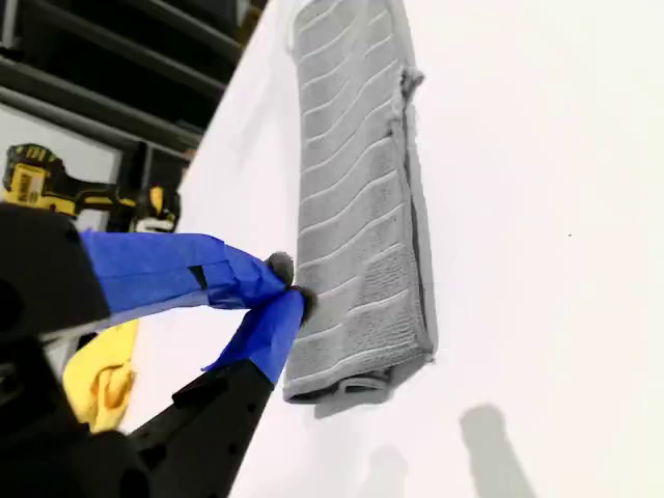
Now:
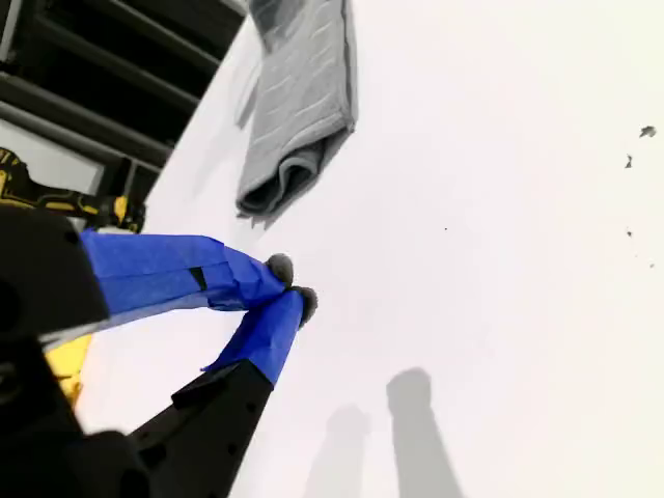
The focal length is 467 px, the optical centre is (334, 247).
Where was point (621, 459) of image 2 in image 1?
out of view
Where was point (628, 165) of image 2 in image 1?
out of view
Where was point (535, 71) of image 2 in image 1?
out of view
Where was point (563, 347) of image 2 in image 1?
out of view
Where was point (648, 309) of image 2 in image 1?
out of view
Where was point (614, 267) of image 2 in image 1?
out of view
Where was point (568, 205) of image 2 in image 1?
out of view
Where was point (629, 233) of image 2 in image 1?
out of view
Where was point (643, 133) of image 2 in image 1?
out of view
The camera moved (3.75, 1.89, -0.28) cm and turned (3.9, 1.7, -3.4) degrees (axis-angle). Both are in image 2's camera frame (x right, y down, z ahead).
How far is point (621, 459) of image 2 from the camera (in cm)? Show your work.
Match in image 1: out of view, so can't triangulate
Depth by eye: about 9.9 cm
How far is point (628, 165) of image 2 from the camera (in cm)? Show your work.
Match in image 1: out of view, so can't triangulate
Depth by eye: about 12.3 cm
